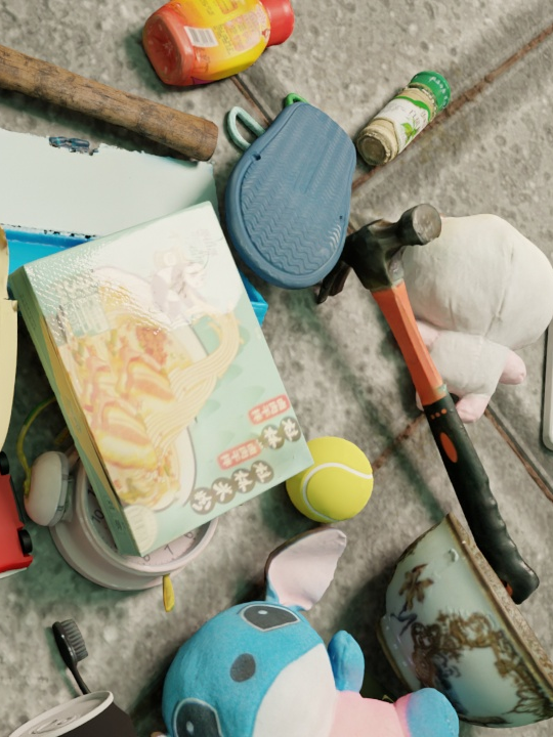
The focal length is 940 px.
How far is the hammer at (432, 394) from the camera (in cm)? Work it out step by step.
Edge pixels: (412, 207), (518, 604)
True span across the line of sight ≈ 32.9 cm
Span in pixels = √((518 − 412)² + (604 − 207)²) = 411 px
Distance = focal length × true span / span in pixels = 940 × 32.9 / 411 = 75.2 cm
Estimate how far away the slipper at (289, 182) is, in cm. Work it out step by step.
Edge pixels: (299, 98), (298, 289)
True span across the line of sight ≈ 15.3 cm
Span in pixels = √((299 − 298)² + (289 − 98)²) = 191 px
Distance = focal length × true span / span in pixels = 940 × 15.3 / 191 = 75.3 cm
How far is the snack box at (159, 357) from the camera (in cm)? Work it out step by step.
Edge pixels: (107, 235), (219, 516)
True span across the line of sight ≈ 19.7 cm
Span in pixels = √((219 − 107)² + (516 − 235)²) = 302 px
Distance = focal length × true span / span in pixels = 940 × 19.7 / 302 = 61.3 cm
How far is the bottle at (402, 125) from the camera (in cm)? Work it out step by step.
Edge pixels: (444, 77), (362, 159)
True span across the line of sight ≈ 10.6 cm
Span in pixels = √((444 − 362)² + (159 − 77)²) = 116 px
Distance = focal length × true span / span in pixels = 940 × 10.6 / 116 = 85.9 cm
